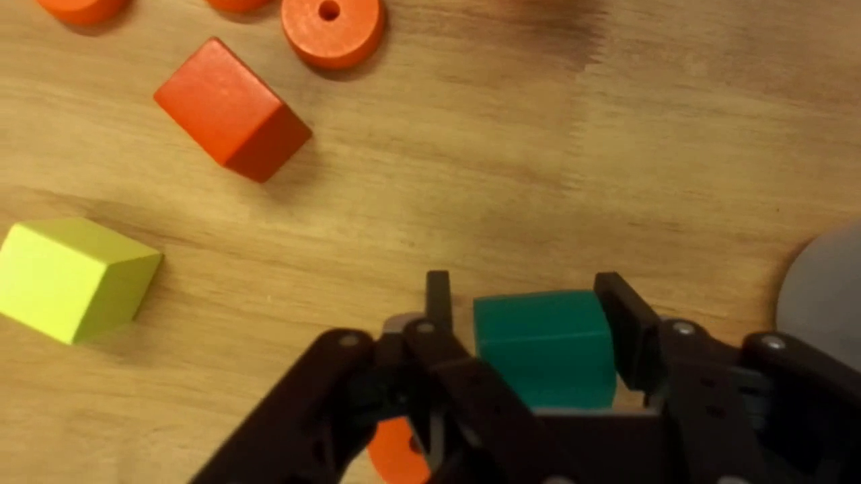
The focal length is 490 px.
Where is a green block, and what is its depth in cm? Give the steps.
Location: (76, 269)
Edge pixels: (44, 333), (94, 222)
Apparent size = sqrt((94 - 44)^2 + (333 - 222)^2) = 122 px
Physical size: about 4.2 cm
Distance = focal length * physical size / apparent size = 490 * 4.2 / 122 = 16.9 cm
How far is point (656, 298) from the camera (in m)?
0.178
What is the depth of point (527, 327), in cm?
14.4
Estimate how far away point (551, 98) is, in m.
0.183
